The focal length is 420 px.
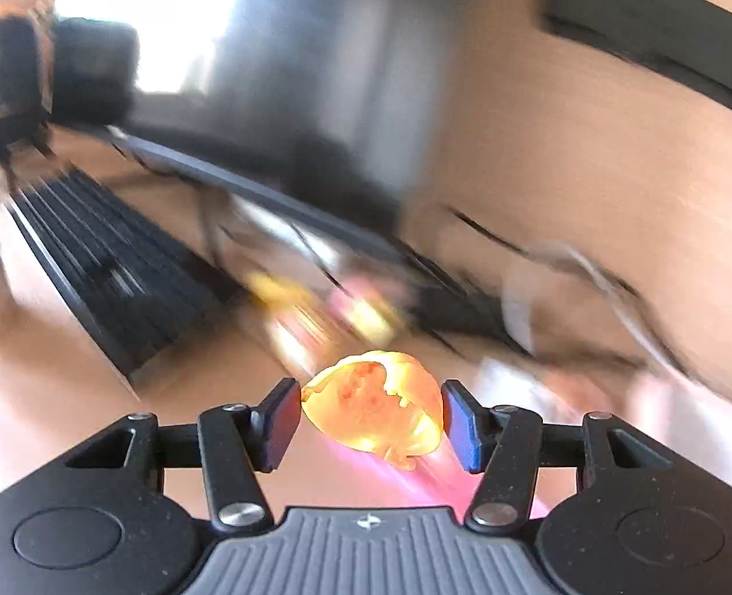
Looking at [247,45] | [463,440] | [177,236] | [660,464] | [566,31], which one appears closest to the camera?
[660,464]

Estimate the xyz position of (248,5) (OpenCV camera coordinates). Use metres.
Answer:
(-0.108, -0.263, 0.313)

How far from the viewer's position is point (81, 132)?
526mm

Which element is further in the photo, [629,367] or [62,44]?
[62,44]

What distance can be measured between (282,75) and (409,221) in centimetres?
16.6

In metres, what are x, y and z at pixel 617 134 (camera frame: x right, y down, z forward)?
(0.221, -0.141, 0.310)

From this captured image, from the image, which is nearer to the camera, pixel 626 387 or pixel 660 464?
pixel 660 464

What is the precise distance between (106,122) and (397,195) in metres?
0.452

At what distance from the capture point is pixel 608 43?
0.890 ft

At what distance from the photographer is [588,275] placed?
1.243ft

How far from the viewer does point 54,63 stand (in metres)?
0.508

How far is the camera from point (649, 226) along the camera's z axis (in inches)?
12.90

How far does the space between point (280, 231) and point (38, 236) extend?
0.967 ft

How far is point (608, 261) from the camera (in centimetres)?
36.4

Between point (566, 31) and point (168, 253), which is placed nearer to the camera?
point (566, 31)

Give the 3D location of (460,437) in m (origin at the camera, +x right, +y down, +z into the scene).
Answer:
(0.023, 0.035, 0.101)

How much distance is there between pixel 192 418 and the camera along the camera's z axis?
0.296m

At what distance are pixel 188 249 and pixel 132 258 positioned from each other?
5.7 centimetres

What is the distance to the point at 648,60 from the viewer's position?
0.847ft

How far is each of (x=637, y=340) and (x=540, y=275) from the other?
0.126 meters

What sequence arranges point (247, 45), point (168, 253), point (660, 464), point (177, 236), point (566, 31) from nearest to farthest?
1. point (660, 464)
2. point (566, 31)
3. point (247, 45)
4. point (168, 253)
5. point (177, 236)

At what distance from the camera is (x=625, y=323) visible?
14.27 inches

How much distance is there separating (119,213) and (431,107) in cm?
35.6
